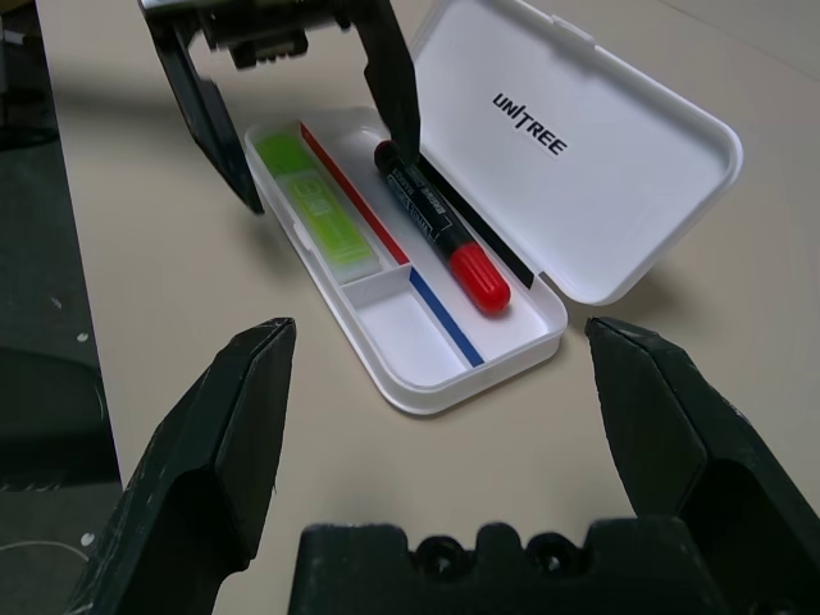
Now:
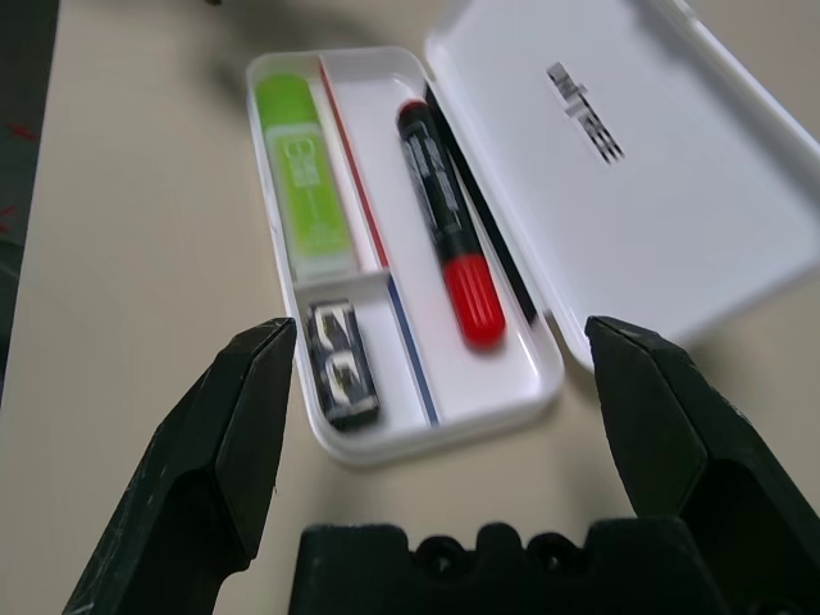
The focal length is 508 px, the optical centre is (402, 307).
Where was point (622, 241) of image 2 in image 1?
[582, 208]
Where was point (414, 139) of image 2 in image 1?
[395, 170]
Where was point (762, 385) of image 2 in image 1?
[709, 304]
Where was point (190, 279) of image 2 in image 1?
[243, 301]
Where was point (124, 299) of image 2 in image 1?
[192, 324]
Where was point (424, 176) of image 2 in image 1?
[411, 194]
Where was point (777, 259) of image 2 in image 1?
[695, 190]
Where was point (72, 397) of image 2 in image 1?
hidden
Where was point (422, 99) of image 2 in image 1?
[391, 140]
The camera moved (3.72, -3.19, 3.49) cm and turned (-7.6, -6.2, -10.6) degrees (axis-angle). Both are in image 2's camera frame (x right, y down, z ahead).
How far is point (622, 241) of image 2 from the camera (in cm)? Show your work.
Match in image 1: (582, 208)
Lens distortion: small
With the camera's turn undone = (582, 208) rotated by (7.6, 6.2, 10.6) degrees = (677, 173)
Disparity in y = 173 - 241 = -68 px
Pixels from centre = 173 - 307 = -134 px
Depth = (focal length * move down - pixels from centre * move ahead) / disparity = (508 * (-3.19) - (-134) * 3.49) / (-68) = (-1620.52 - (-467.66)) / (-68) = -1152.86 / (-68) = 17.0 cm
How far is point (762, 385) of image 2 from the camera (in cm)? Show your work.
Match in image 1: (709, 304)
Lens distortion: small
With the camera's turn undone = (709, 304) rotated by (7.6, 6.2, 10.6) degrees = (791, 300)
Disparity in y = 300 - 385 = -85 px
Pixels from centre = 300 - 307 = -7 px
Depth = (focal length * move down - pixels from centre * move ahead) / disparity = (508 * (-3.19) - (-7) * 3.49) / (-85) = (-1620.52 - (-24.43)) / (-85) = -1596.09 / (-85) = 18.8 cm
